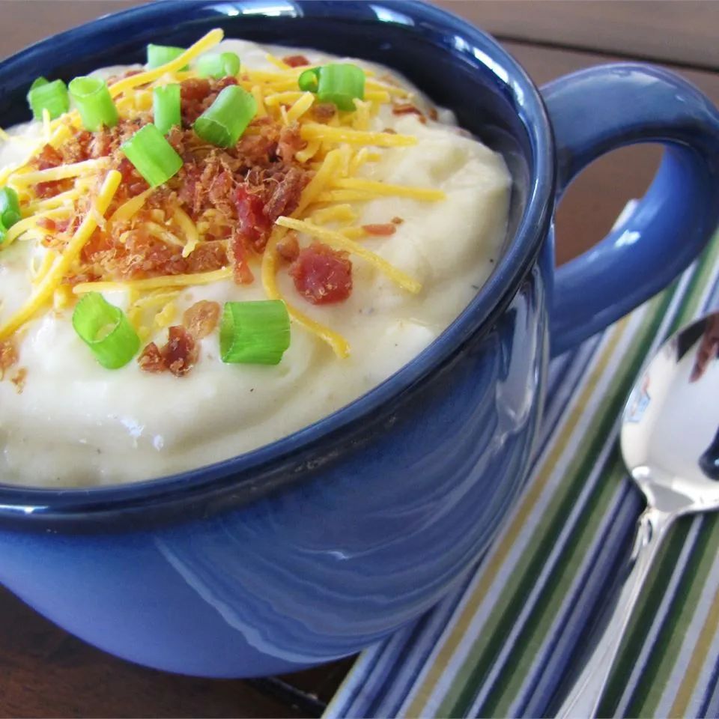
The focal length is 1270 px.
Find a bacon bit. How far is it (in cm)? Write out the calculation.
Position in the image: (252, 218)
Edge pixels: (242, 185), (261, 249)
Size in pixels = sqrt((261 - 242)**2 + (249 - 185)**2) = 67 px
Physical size ~ 1.2 cm
Distance = focal length * physical size / size in pixels = 1270 * 1.2 / 67 = 22.7 cm
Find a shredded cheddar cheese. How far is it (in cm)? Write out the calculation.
Position in the image: (156, 282)
Edge pixels: (73, 290), (231, 275)
Size in pixels = sqrt((231 - 73)**2 + (290 - 275)**2) = 159 px
Physical size ~ 2.8 cm
Distance = focal length * physical size / size in pixels = 1270 * 2.8 / 159 = 22.4 cm
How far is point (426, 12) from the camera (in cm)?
26.2
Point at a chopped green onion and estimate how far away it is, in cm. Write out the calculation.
Position in the image: (105, 331)
Edge pixels: (82, 297), (127, 362)
Size in pixels = sqrt((127 - 82)**2 + (362 - 297)**2) = 79 px
Physical size ~ 1.3 cm
Distance = focal length * physical size / size in pixels = 1270 * 1.3 / 79 = 20.9 cm
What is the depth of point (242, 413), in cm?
21.1
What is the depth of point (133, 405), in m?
0.212
